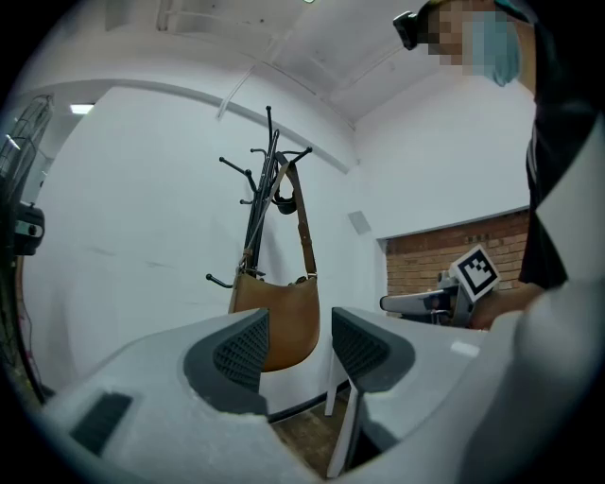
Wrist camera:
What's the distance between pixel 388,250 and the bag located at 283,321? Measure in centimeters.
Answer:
126.9 cm
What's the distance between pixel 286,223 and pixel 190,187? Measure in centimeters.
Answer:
58.1 cm
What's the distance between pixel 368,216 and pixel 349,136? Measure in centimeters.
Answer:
113.5 cm
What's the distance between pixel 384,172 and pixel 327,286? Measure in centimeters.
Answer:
124.2 cm
